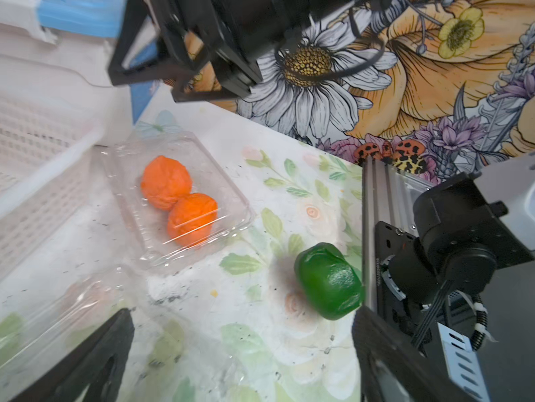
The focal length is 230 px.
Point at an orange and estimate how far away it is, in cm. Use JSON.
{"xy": [167, 182], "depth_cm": 28.0}
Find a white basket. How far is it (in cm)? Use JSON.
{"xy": [13, 190], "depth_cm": 16.3}
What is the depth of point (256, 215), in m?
0.338
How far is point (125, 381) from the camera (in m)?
0.186
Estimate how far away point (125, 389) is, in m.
0.183
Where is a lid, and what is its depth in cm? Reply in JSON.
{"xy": [87, 17], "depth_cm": 23.9}
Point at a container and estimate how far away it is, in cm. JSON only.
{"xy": [127, 158], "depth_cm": 34.9}
